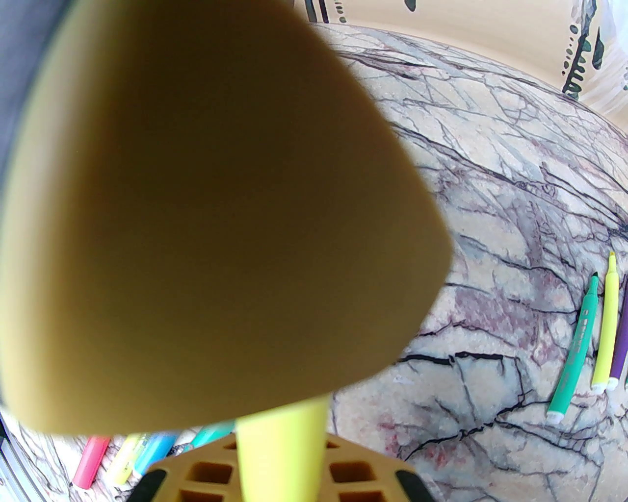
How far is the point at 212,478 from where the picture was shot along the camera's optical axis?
0.215 feet

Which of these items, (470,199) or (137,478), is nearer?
(137,478)

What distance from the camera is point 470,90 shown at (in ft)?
0.938

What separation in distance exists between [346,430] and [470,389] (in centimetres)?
8.1

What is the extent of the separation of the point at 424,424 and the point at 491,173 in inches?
8.14

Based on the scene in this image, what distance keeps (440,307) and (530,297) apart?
2.91 inches

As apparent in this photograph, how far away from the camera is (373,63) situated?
1.105ft

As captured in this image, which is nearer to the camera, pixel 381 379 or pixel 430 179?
pixel 381 379

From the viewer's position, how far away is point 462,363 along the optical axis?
0.174 m

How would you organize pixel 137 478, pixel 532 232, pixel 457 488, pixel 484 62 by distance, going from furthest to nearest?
pixel 484 62 > pixel 532 232 > pixel 137 478 > pixel 457 488

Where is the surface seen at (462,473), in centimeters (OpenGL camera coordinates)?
(11.0, -13.3, -14.0)

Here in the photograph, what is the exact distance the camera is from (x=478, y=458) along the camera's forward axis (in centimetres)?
14.2

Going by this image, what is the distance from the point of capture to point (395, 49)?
0.347m

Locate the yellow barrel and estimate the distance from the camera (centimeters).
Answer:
(281,442), 4.8 centimeters

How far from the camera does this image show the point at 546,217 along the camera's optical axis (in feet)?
0.660

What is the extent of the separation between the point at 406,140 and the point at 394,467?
269mm

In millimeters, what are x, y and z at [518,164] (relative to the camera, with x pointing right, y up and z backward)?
(214, 81, -230)

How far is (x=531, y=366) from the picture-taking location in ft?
0.517
